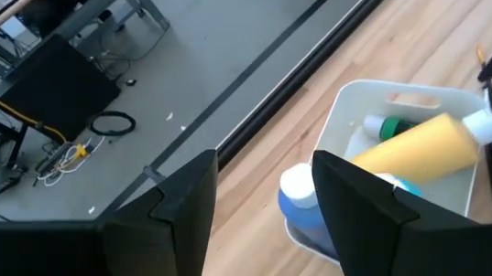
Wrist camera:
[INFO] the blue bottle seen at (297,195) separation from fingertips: 10.4 cm.
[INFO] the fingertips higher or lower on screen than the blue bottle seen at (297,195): Higher.
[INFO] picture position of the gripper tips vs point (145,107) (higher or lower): Lower.
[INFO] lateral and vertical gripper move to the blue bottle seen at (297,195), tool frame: Right by 2.9 cm, down by 6.6 cm.
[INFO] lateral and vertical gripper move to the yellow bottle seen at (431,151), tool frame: Right by 15.8 cm, down by 6.3 cm.
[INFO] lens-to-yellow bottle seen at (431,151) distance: 25.8 cm.
